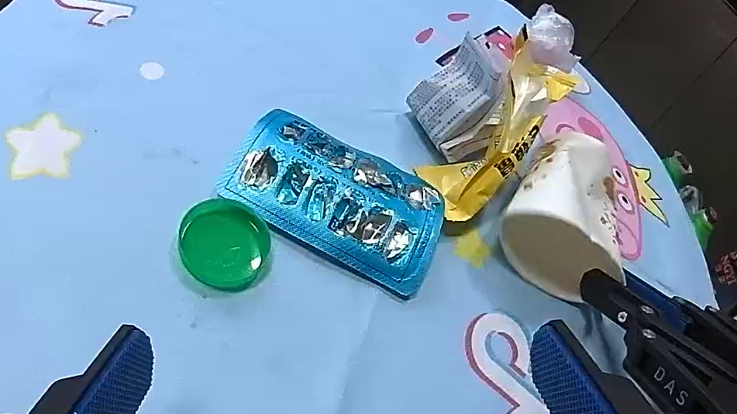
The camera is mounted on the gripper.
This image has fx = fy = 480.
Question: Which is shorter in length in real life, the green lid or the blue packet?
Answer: green lid

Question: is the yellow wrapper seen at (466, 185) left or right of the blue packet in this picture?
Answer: right

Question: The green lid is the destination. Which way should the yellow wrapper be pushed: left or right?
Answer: left

